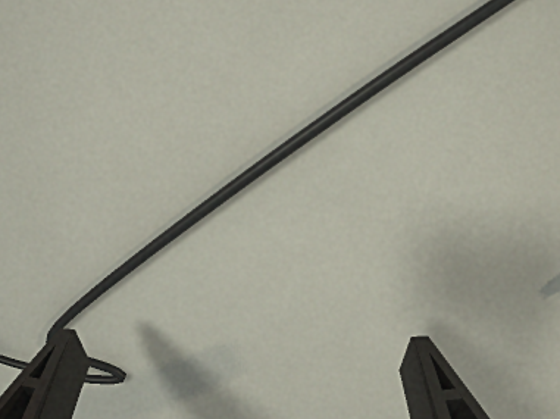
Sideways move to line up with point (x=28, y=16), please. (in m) Something like 0.056 m to the left.
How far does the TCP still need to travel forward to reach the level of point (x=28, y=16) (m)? About 0.033 m, forward only.
